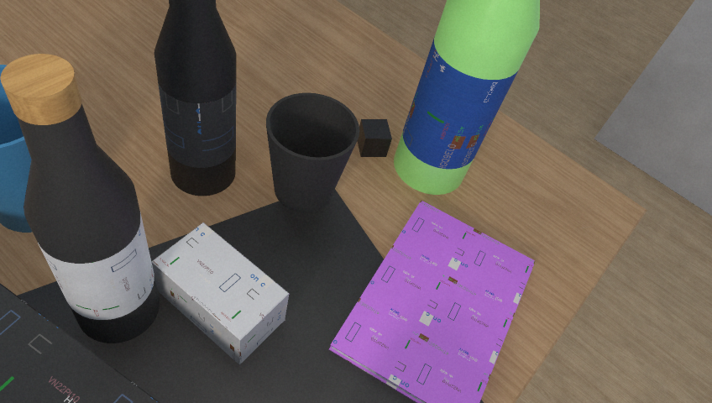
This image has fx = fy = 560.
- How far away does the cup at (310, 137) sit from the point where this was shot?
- About 52.2 cm.
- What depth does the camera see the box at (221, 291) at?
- About 40.5 cm.
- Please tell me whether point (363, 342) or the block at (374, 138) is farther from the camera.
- The block at (374, 138).
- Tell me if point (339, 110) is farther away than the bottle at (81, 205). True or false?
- True.
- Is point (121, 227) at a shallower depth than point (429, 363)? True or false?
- True.
